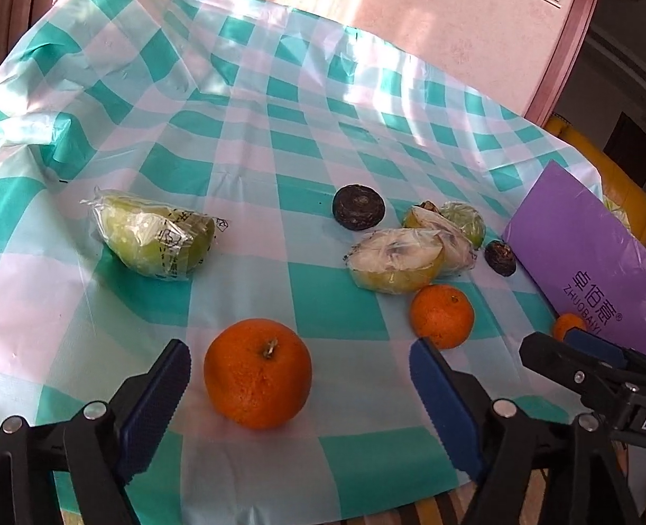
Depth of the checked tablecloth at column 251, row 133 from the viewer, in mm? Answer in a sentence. In this image, the depth of the checked tablecloth at column 251, row 133 is roughly 333 mm.
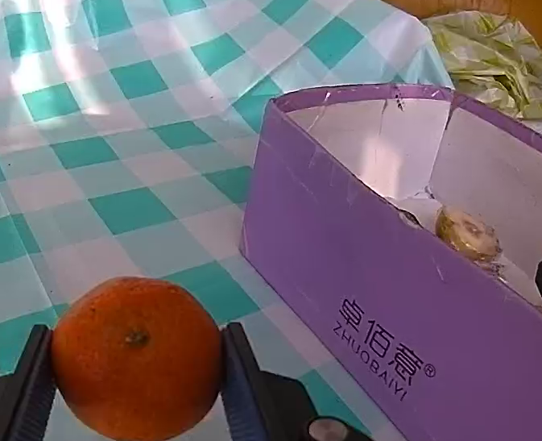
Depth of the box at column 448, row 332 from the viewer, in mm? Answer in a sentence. In this image, the depth of the box at column 448, row 332 is roughly 218 mm.
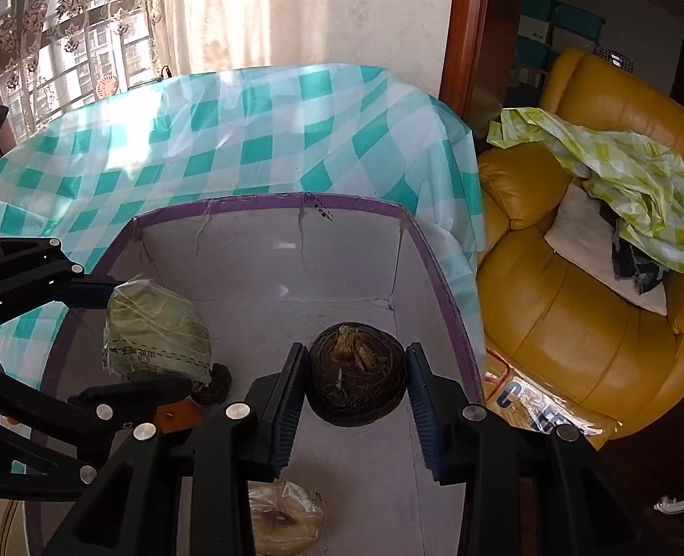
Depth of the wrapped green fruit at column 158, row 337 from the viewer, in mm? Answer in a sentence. In this image, the depth of the wrapped green fruit at column 158, row 337 is roughly 128 mm.
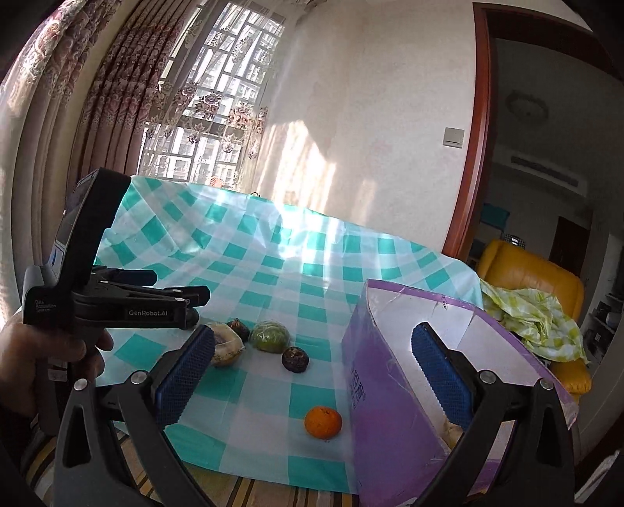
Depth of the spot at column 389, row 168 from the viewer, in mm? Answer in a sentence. In this image, the depth of the spot at column 389, row 168 is roughly 1009 mm.
